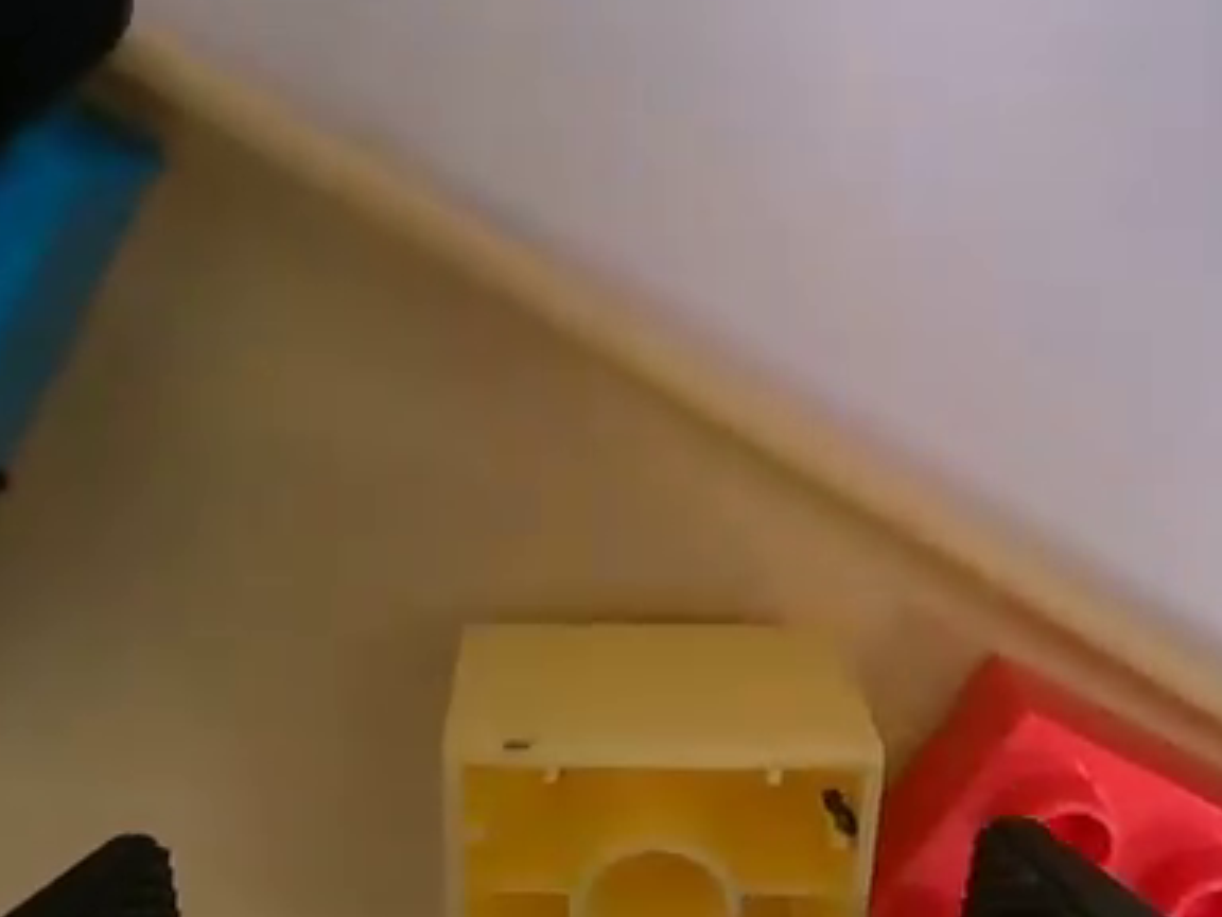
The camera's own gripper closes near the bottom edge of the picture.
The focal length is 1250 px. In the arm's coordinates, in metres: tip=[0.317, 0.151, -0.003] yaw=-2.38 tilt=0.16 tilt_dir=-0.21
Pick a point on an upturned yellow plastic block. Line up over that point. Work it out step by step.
Upturned yellow plastic block: at (666, 695)
Spot straight below the gripper: (574, 896)
Error right in the picture ≈ 0.007 m
Error up in the picture ≈ 0.013 m
Picture right, in the arm's axes = (cos(yaw), sin(yaw)) = (cos(-2.38), sin(-2.38)) = (-0.724, -0.690)
Picture up, in the arm's axes = (-sin(yaw), cos(yaw)) = (0.690, -0.724)
Move = error right * picture right + error up * picture up = 0.007 * (-0.724, -0.690) + 0.013 * (0.690, -0.724) = (0.004, -0.014) m
Target = tip + move = (0.317, 0.151) + (0.004, -0.014) = (0.321, 0.137) m
Length of the move = sqrt(0.004^2 + (-0.014)^2) = 0.015 m
Lined up to begin with (within 0.02 m)? 0.015 < 0.02, so yes
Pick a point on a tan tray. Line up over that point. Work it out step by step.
Tan tray: at (272, 628)
Spot straight below the gripper: (574, 896)
Error right in the picture ≈ -0.030 m
Error up in the picture ≈ 0.011 m
Picture right, in the arm's axes = (cos(yaw), sin(yaw)) = (cos(-2.38), sin(-2.38)) = (-0.724, -0.690)
Picture up, in the arm's axes = (-sin(yaw), cos(yaw)) = (0.690, -0.724)
Move = error right * picture right + error up * picture up = -0.030 * (-0.724, -0.690) + 0.011 * (0.690, -0.724) = (0.029, 0.013) m
Target = tip + move = (0.317, 0.151) + (0.029, 0.013) = (0.346, 0.164) m
Length of the move = sqrt(0.029^2 + 0.013^2) = 0.032 m
Lined up to begin with (within 0.02 m)? 0.032 >= 0.02, so no
